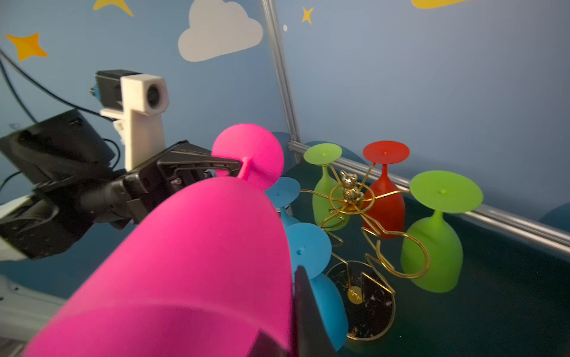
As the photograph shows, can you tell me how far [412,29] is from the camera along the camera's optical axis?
453 millimetres

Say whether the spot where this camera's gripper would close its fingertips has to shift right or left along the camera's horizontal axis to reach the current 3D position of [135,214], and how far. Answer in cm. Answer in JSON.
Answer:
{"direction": "left", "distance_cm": 14.0}

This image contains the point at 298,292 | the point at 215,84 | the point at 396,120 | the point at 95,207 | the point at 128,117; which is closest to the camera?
the point at 298,292

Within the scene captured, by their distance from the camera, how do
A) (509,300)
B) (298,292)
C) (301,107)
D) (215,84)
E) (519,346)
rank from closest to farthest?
(298,292) → (519,346) → (509,300) → (215,84) → (301,107)

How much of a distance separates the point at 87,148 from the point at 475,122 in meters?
0.669

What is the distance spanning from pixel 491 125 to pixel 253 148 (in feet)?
1.713

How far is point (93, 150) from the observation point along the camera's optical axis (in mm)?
207

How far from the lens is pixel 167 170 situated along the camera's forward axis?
0.195m

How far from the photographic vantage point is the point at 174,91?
629mm

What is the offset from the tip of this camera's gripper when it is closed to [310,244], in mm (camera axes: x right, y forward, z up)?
(30, 149, -42)

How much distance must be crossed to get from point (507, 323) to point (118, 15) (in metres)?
1.055

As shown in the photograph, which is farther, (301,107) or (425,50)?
(301,107)

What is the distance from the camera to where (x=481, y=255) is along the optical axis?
47.1 cm

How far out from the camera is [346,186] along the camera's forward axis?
0.957 feet

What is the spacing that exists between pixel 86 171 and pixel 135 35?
1.678 ft

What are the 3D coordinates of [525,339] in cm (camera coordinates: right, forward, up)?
(41.4, 35.1, -28.8)

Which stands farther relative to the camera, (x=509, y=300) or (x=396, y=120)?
(x=396, y=120)

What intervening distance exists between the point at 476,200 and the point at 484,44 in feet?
1.070

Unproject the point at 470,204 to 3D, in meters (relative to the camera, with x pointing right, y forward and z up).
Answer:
(0.216, 0.236, -0.046)

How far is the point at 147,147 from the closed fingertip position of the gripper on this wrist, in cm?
18.5

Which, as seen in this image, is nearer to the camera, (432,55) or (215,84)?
(432,55)

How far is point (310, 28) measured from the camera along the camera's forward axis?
654 millimetres

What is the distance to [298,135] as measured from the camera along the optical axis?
0.966 meters

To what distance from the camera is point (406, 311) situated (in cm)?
42.0

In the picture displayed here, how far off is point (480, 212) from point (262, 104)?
2.455ft

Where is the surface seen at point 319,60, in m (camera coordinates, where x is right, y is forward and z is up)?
(0.112, 0.682, 0.325)

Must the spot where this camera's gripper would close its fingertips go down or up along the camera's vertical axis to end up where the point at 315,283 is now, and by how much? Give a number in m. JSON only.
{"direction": "down", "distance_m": 0.099}
